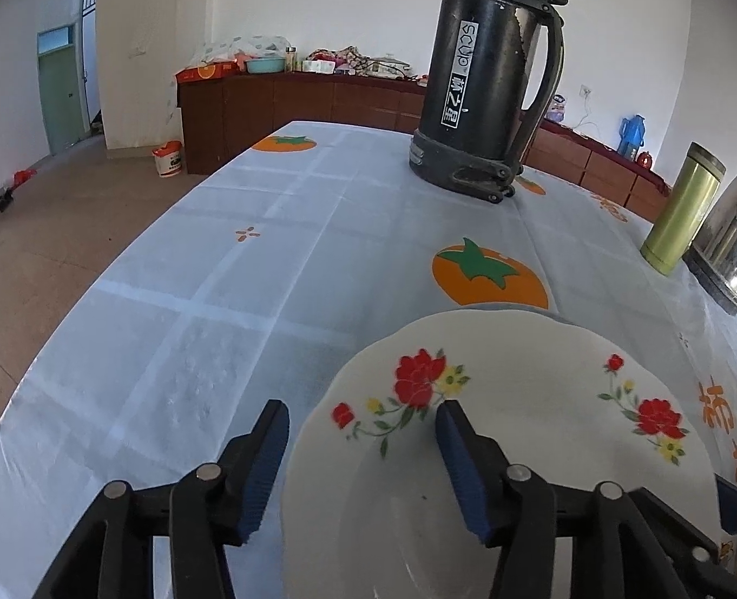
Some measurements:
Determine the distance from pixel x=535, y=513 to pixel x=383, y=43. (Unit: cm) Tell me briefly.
Pixel x=535, y=513 and pixel x=383, y=43 sit about 250.8 cm from each other.
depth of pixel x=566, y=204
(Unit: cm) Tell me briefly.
Looking through the camera, pixel x=566, y=204 is about 39.9 cm away.
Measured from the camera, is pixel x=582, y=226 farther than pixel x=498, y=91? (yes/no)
yes
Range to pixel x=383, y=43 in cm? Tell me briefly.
Looking through the camera, pixel x=383, y=43 is about 178.8 cm away.
